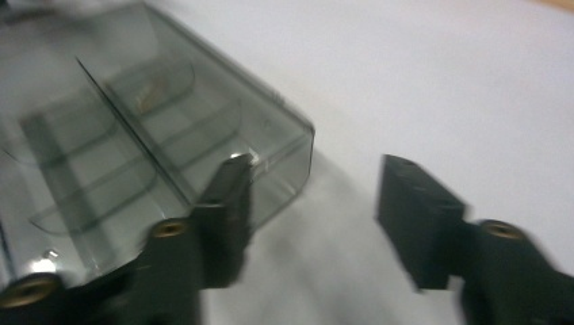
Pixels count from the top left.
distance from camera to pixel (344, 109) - 20.8 cm
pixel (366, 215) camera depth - 15.8 cm
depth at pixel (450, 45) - 25.3 cm
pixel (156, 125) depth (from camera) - 20.3 cm
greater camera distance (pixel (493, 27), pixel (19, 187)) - Pixel (493, 27)
